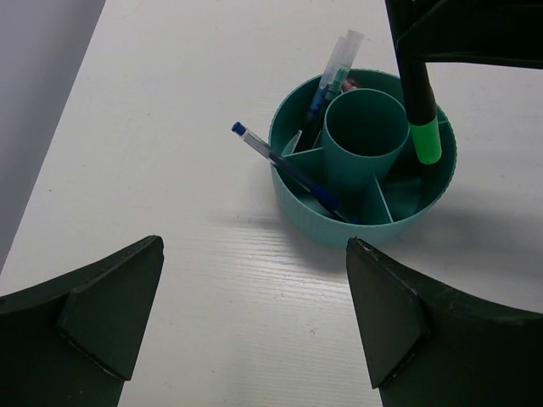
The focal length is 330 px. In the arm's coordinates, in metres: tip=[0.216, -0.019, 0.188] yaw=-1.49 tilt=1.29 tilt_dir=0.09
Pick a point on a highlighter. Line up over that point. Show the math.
Highlighter: at (427, 144)
Going straight down, the gripper lands at: (266, 299)
Error right in the image ≈ 0.103 m
Error up in the image ≈ 0.074 m
Image right, in the arm's axes = (cos(yaw), sin(yaw)) = (cos(-1.49), sin(-1.49)) = (0.081, -0.997)
Image up, in the arm's axes = (-sin(yaw), cos(yaw)) = (0.997, 0.081)
Move = error right × image right + error up × image up = 0.103 × (0.081, -0.997) + 0.074 × (0.997, 0.081) = (0.082, -0.097) m
Goal = tip + move = (0.216, -0.019) + (0.082, -0.097) = (0.298, -0.116) m
Distance to move = √(0.082² + (-0.097)²) = 0.127 m
Lined up already (within 0.02 m)? 0.127 ≥ 0.02, so no
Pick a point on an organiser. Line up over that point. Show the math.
Organiser: at (366, 230)
Going straight down, the gripper lands at: (266, 299)
Error right in the image ≈ 0.075 m
Error up in the image ≈ 0.037 m
Image right, in the arm's axes = (cos(yaw), sin(yaw)) = (cos(-1.49), sin(-1.49)) = (0.081, -0.997)
Image up, in the arm's axes = (-sin(yaw), cos(yaw)) = (0.997, 0.081)
Move = error right × image right + error up × image up = 0.075 × (0.081, -0.997) + 0.037 × (0.997, 0.081) = (0.043, -0.072) m
Goal = tip + move = (0.216, -0.019) + (0.043, -0.072) = (0.259, -0.091) m
Distance to move = √(0.043² + (-0.072)²) = 0.084 m
Lined up already (within 0.02 m)? 0.084 ≥ 0.02, so no
